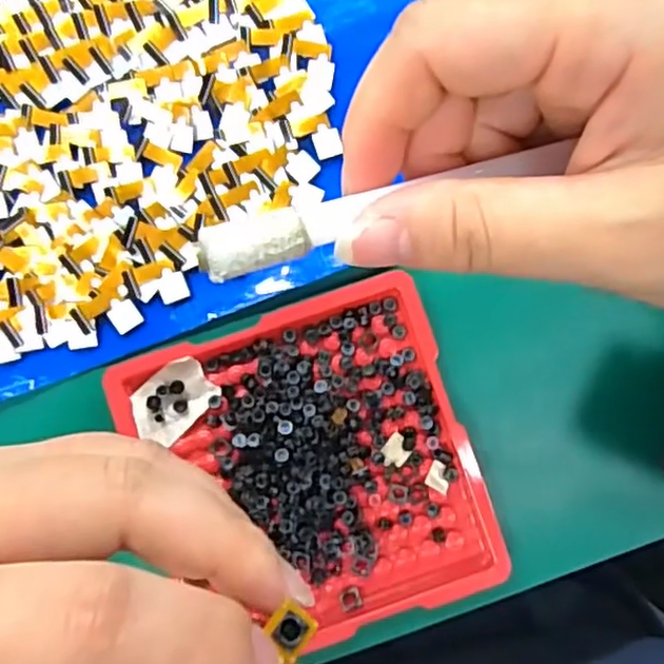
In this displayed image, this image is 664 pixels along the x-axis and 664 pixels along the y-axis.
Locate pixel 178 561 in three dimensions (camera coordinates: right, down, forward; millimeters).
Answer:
(-29, 44, 136)

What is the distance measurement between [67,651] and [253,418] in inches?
4.28

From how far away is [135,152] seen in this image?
0.706 ft

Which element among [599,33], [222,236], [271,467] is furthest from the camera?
[271,467]

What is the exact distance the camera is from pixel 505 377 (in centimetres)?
22.1

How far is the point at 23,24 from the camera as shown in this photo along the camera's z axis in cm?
21.4

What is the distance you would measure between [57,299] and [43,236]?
21 mm

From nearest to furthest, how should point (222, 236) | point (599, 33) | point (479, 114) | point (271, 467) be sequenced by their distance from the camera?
point (599, 33) < point (222, 236) < point (479, 114) < point (271, 467)

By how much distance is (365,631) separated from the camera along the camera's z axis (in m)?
0.212

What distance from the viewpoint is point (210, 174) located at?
0.704ft

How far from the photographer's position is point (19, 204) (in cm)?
21.7

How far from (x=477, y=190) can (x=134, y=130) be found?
0.133 m

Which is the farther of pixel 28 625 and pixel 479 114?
pixel 479 114

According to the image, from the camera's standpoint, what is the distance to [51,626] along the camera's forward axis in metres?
0.108

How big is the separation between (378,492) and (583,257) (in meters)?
0.120

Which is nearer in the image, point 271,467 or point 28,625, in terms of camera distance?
point 28,625

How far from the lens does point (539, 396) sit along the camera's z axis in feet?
0.724

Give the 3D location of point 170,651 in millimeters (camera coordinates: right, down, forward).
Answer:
(-26, 51, 115)

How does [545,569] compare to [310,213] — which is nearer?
[310,213]

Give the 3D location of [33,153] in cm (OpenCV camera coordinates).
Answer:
(-9.5, -5.8, 21.6)

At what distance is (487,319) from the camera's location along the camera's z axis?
0.222 metres

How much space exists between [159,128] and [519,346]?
13.7cm

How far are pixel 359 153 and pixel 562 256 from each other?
0.046 m
